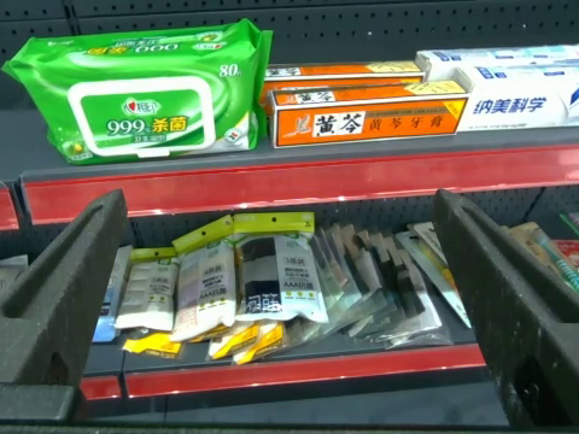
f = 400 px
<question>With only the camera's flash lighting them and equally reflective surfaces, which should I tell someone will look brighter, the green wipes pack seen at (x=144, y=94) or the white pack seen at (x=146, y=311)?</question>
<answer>The green wipes pack.</answer>
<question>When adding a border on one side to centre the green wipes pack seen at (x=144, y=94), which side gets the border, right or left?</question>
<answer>Left.</answer>
